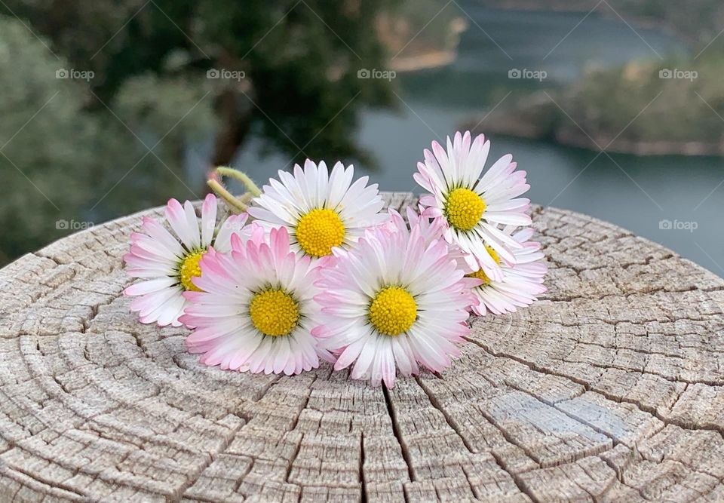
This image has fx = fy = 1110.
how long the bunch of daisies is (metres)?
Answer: 0.068 metres.
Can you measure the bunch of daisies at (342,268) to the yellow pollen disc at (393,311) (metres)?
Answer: 0.011 metres.
